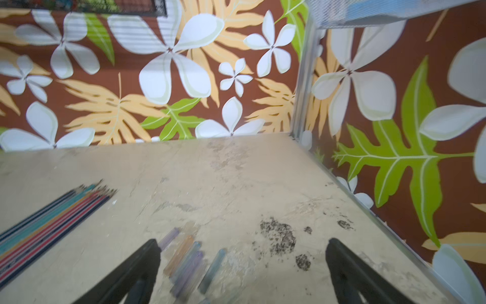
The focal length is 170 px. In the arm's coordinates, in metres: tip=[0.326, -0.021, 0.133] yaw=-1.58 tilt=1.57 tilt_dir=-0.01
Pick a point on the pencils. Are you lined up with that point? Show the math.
Pencils: at (47, 226)
Going straight down, the gripper lands: below the image
Offset right in the image ~ -0.280 m
Offset up in the image ~ 0.109 m
Image right, in the arm's axes = (cos(yaw), sin(yaw)) = (cos(-1.58), sin(-1.58)) = (-0.009, -1.000)
Image up, in the arm's axes = (-sin(yaw), cos(yaw)) = (1.000, -0.009)
Move = offset right * image right + offset up * image up = -0.280 * (-0.009, -1.000) + 0.109 * (1.000, -0.009) = (0.112, 0.279) m
Goal = tip + move = (0.326, -0.021) + (0.112, 0.279) = (0.438, 0.258) m
Distance to move = sqrt(0.112**2 + 0.279**2) = 0.301 m
Lined up (within 0.02 m)? 0.301 >= 0.02, so no
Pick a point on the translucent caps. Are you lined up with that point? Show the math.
Translucent caps: at (186, 260)
Going straight down, the gripper lands: below the image
Offset right in the image ~ -0.066 m
Offset up in the image ~ 0.068 m
Image right, in the arm's axes = (cos(yaw), sin(yaw)) = (cos(-1.58), sin(-1.58)) = (-0.009, -1.000)
Image up, in the arm's axes = (-sin(yaw), cos(yaw)) = (1.000, -0.009)
Move = offset right * image right + offset up * image up = -0.066 * (-0.009, -1.000) + 0.068 * (1.000, -0.009) = (0.069, 0.065) m
Goal = tip + move = (0.326, -0.021) + (0.069, 0.065) = (0.395, 0.044) m
Distance to move = sqrt(0.069**2 + 0.065**2) = 0.095 m
Lined up (within 0.02 m)? 0.095 >= 0.02, so no
